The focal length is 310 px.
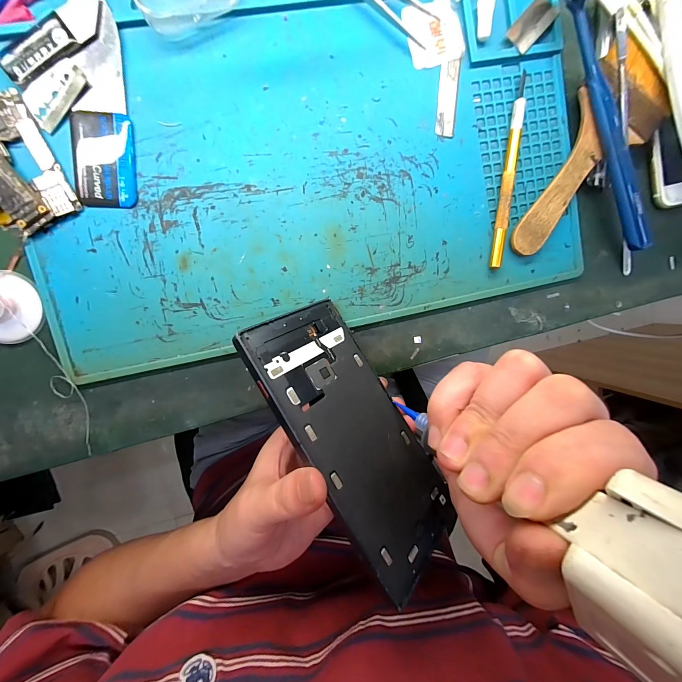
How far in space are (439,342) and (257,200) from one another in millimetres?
165

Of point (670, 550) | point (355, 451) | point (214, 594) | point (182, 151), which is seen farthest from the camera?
point (214, 594)

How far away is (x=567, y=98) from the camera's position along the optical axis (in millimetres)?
223

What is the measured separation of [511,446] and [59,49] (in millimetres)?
315

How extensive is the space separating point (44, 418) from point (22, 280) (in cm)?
9.1

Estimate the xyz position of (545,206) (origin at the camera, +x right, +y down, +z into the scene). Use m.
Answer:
(0.148, -0.097, 0.221)

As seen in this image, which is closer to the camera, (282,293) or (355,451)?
(355,451)

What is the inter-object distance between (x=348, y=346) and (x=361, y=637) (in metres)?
0.190

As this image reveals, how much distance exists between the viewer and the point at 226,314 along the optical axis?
0.213 m

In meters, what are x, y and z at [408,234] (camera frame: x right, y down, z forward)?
(0.049, -0.077, 0.221)

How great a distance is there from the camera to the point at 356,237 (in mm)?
217

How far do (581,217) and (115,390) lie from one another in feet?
1.189

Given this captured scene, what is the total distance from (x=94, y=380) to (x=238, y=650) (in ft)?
0.651

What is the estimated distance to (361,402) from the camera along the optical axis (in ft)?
0.634

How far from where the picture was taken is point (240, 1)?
0.617 ft

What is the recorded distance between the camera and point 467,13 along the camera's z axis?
207 millimetres

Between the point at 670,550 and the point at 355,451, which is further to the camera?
the point at 355,451

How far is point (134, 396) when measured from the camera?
210mm

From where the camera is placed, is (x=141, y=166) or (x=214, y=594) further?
(x=214, y=594)

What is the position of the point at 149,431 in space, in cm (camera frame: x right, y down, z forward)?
(-13.4, 6.3, 21.4)

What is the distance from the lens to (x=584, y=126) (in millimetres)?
217

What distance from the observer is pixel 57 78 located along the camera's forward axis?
7.19 inches

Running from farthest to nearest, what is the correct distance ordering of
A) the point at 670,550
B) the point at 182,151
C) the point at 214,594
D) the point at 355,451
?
the point at 214,594 > the point at 182,151 > the point at 355,451 > the point at 670,550
